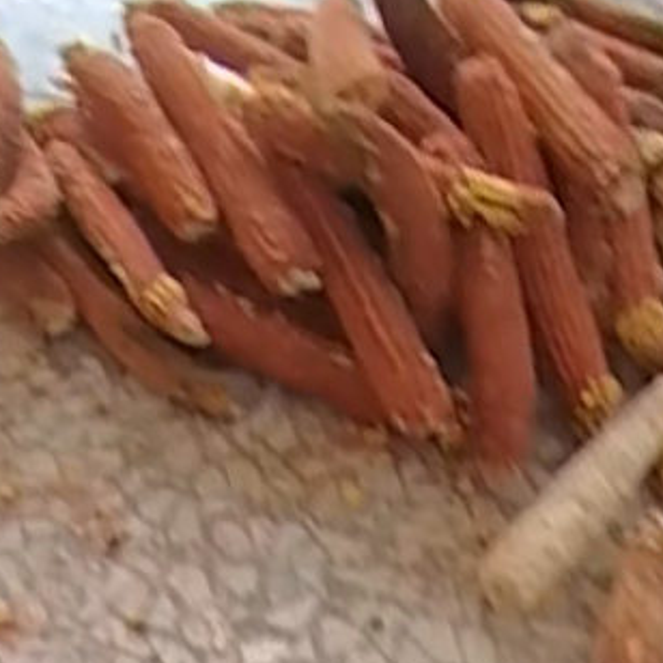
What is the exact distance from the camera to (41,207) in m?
0.62

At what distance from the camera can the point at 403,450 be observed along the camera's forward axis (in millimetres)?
617

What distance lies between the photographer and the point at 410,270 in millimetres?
605

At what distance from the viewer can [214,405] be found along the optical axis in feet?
2.05

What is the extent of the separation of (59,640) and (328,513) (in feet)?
0.47

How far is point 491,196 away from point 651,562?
0.18 metres

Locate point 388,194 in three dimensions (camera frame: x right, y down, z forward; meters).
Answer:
(0.025, -0.063, 0.586)

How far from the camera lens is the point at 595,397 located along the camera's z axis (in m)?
0.61

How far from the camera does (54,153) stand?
679mm

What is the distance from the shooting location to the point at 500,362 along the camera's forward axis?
0.59 m

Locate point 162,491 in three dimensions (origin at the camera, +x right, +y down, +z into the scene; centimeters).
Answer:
(-8.3, 7.9, 59.4)

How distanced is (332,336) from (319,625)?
152 mm

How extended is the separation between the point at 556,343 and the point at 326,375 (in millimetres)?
114

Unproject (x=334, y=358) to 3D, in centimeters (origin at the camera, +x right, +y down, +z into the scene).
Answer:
(0.1, 1.4, 62.7)

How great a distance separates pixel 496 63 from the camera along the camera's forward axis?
2.148 ft

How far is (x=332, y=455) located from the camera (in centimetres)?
61.6

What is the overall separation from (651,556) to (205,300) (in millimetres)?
246
